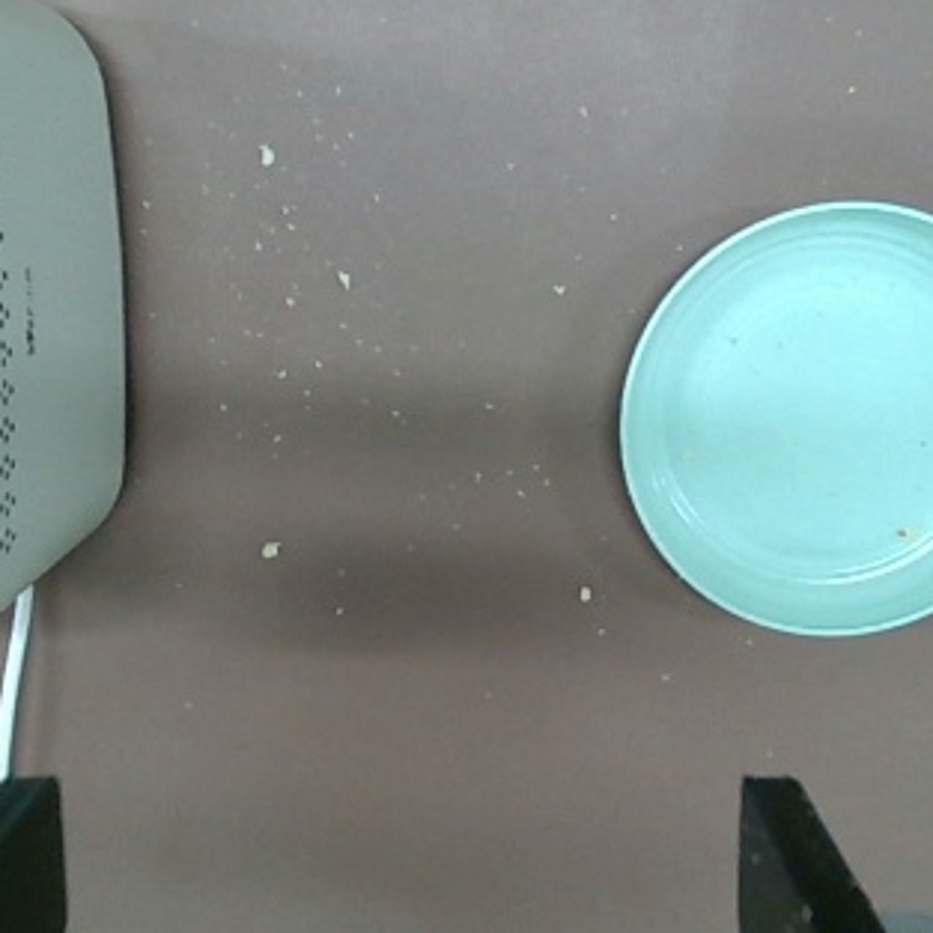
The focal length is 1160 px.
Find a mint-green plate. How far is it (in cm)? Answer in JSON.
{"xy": [842, 403], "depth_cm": 53.2}
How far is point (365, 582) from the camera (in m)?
0.554
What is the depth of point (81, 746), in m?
0.569
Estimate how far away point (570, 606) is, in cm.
55.5
